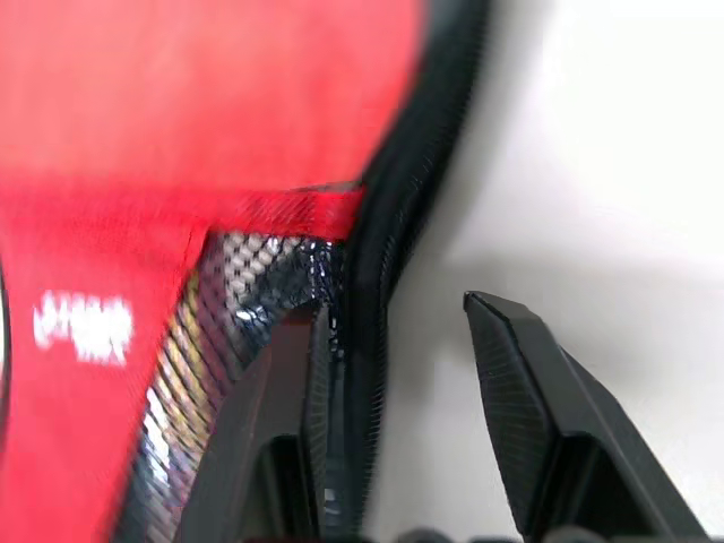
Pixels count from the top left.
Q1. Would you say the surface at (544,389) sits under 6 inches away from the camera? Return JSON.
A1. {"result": true}

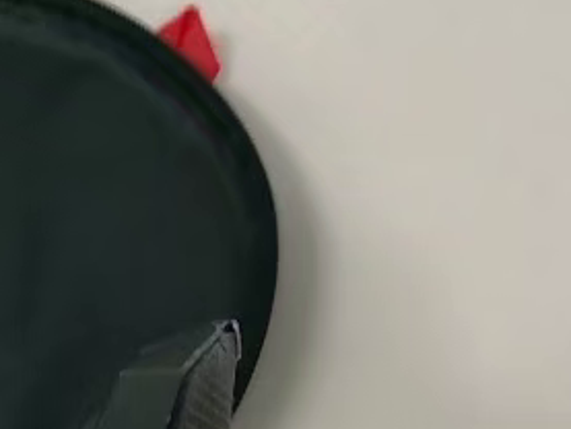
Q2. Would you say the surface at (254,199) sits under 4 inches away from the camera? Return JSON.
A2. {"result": false}

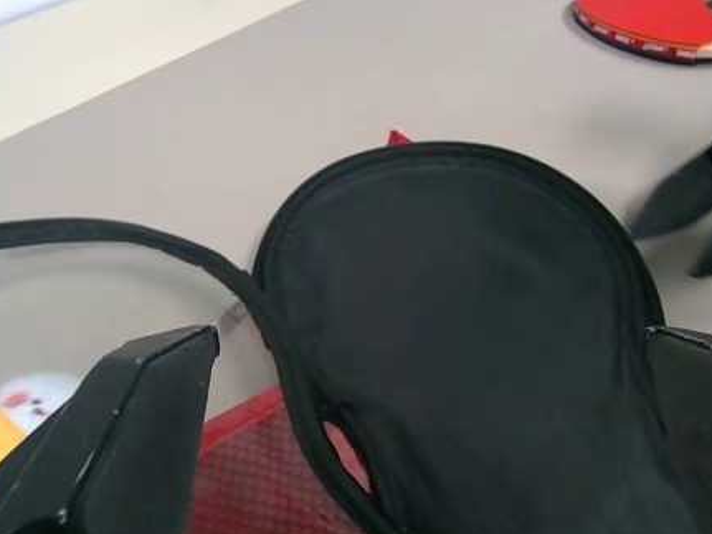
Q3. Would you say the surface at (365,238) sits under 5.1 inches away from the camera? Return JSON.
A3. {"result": false}

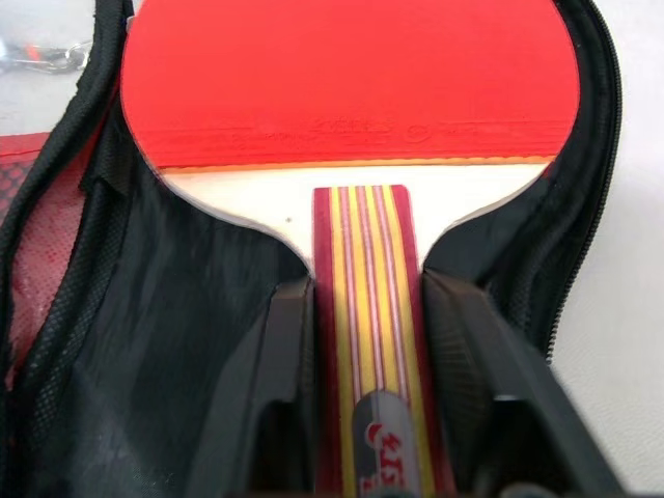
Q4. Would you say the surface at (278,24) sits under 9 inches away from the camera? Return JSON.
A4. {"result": true}

